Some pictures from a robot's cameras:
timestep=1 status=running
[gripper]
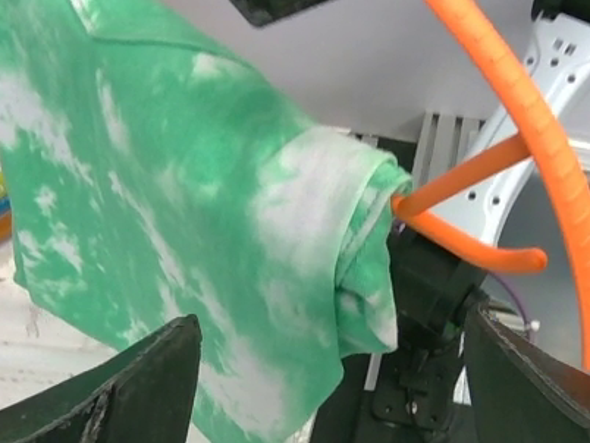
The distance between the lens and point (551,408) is 9 cm.
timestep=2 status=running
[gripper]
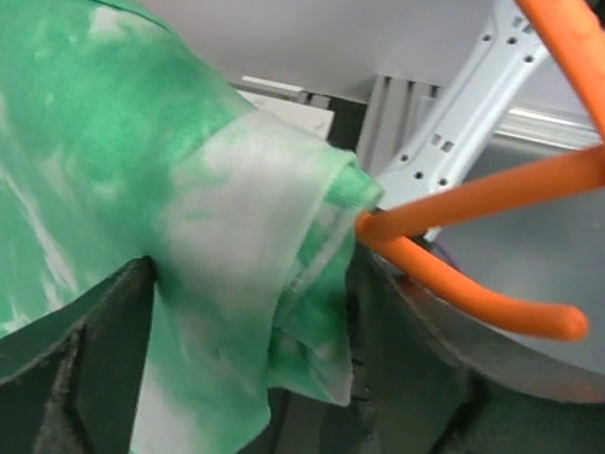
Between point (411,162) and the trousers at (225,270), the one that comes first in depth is the trousers at (225,270).
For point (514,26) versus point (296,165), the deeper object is point (514,26).
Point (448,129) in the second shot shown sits 42 cm from the camera.
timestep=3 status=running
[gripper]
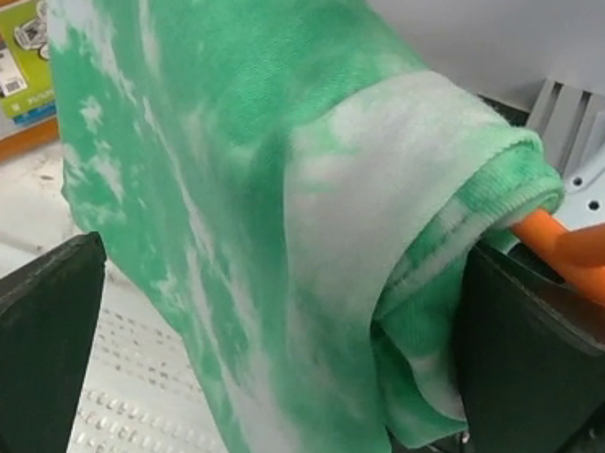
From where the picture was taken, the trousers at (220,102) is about 15 cm away.
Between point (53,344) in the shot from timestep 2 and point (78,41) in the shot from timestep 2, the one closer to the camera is point (53,344) in the shot from timestep 2.
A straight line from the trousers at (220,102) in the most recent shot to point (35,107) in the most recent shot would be 53 cm long.
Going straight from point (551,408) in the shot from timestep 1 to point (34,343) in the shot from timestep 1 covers 57 cm.
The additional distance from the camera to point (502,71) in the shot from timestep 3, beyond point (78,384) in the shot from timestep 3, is 57 cm.
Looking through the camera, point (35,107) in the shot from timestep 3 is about 61 cm away.
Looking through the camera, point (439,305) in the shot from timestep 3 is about 13 cm away.
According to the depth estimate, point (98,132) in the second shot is 14 cm from the camera.
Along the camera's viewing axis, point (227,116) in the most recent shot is 14 cm out.
